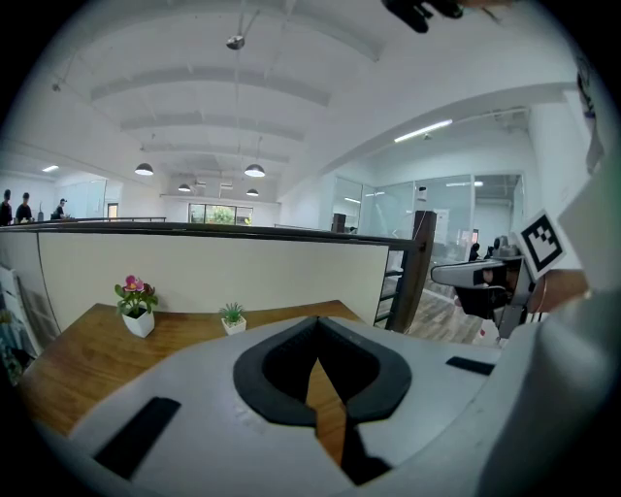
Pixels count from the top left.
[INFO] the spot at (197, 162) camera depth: 3.62 meters
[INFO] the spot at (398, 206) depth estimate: 3.09 meters
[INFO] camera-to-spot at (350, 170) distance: 3.27 meters
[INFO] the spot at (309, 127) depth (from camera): 2.73 meters
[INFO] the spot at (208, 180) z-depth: 4.09 meters
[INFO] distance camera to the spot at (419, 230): 1.03 meters
